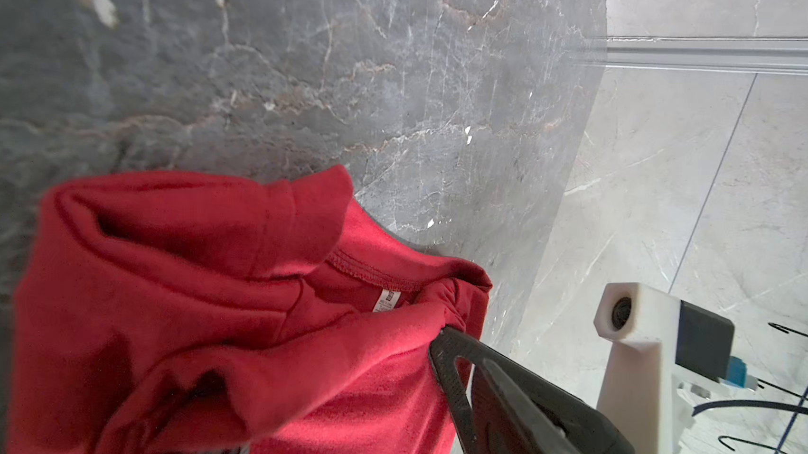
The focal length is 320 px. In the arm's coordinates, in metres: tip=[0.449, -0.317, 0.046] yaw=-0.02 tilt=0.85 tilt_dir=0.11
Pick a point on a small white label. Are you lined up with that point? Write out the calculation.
Small white label: at (387, 301)
Going straight down, the gripper lands at: (340, 373)
Error right in the picture ≈ 0.043 m
Error up in the picture ≈ -0.007 m (as if seen from straight overhead; perspective puts the point's pixel above the landing spot)
Picture right, in the arm's axes = (cos(yaw), sin(yaw)) = (cos(-0.02), sin(-0.02)) = (1.000, -0.020)
Picture up, in the arm's axes = (-sin(yaw), cos(yaw)) = (0.020, 1.000)
Move = error right * picture right + error up * picture up = 0.043 * (1.000, -0.020) + (-0.007) * (0.020, 1.000) = (0.043, -0.008) m
Goal = tip + move = (0.449, -0.317) + (0.043, -0.008) = (0.492, -0.325) m
Distance to move = sqrt(0.043^2 + (-0.008)^2) = 0.044 m
Lined up (within 0.02 m)? 0.044 >= 0.02, so no
